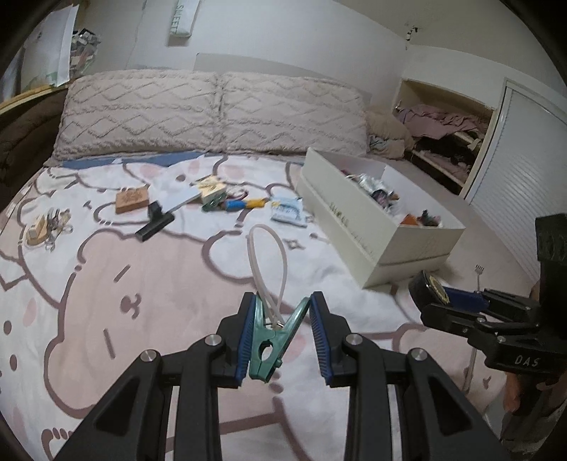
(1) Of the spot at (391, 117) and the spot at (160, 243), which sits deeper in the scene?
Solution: the spot at (391, 117)
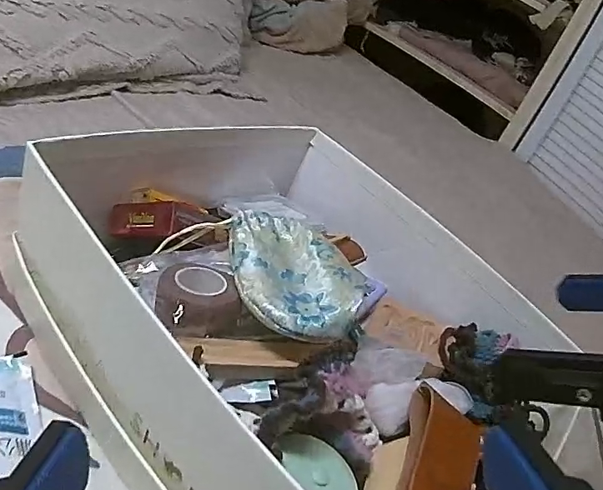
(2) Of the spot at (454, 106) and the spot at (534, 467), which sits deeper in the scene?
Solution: the spot at (454, 106)
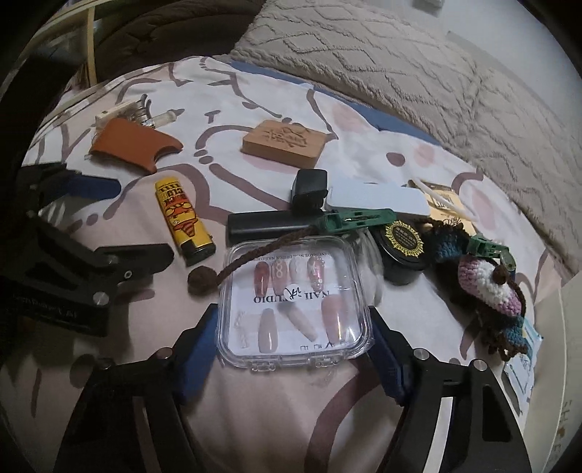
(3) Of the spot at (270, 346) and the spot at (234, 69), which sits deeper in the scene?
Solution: the spot at (234, 69)
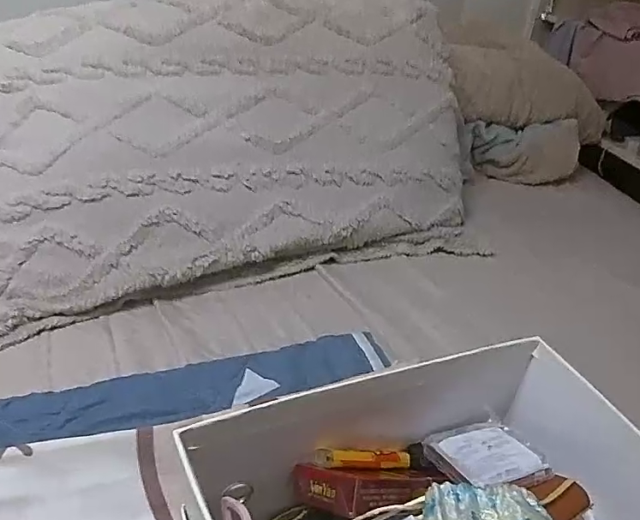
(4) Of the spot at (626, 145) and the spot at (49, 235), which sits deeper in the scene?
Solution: the spot at (626, 145)
